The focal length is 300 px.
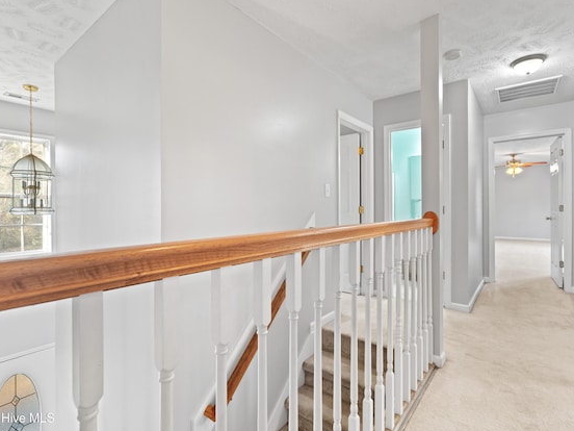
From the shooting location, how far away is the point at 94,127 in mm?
2305

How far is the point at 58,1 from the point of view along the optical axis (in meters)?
2.03

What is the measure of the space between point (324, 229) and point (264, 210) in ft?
4.82

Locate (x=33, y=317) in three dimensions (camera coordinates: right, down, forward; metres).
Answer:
(-3.06, 1.23, 3.72)

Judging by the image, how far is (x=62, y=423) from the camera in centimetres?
253

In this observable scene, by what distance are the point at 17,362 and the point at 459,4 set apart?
551 centimetres

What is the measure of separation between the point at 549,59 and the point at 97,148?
4055 millimetres

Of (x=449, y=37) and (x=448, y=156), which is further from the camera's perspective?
(x=448, y=156)

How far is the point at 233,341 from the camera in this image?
6.82ft

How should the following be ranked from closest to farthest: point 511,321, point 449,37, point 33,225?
point 449,37 < point 511,321 < point 33,225

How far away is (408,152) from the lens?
196 inches

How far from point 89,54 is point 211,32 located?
3.67ft

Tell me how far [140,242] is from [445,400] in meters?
2.05

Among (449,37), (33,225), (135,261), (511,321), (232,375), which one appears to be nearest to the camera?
(135,261)

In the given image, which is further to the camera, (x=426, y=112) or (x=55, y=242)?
(x=55, y=242)

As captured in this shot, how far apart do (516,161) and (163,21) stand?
9.18 metres

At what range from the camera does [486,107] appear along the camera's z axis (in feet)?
13.6

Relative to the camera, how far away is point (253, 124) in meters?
2.28

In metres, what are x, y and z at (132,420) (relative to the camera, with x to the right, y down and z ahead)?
(-0.93, 1.24, 1.85)

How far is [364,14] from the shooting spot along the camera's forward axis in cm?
219

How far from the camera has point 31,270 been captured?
1.36 feet

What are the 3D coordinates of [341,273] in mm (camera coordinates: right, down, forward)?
(191, 200, 1048)

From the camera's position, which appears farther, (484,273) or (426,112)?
(484,273)
